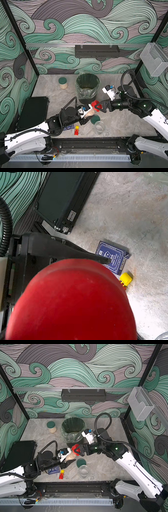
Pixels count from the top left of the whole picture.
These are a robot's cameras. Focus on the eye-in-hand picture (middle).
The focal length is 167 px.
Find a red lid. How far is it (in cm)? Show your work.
Pixel: (70, 325)
Edges: (7, 325), (135, 325)
Span in the image = 135 - 7 = 128 px
Physical span ≈ 6.2 cm
Distance = focal length * physical span / span in the image = 167 * 6.2 / 128 = 8.1 cm
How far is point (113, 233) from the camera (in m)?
0.473
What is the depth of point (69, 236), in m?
0.594
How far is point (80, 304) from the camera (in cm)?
7.7
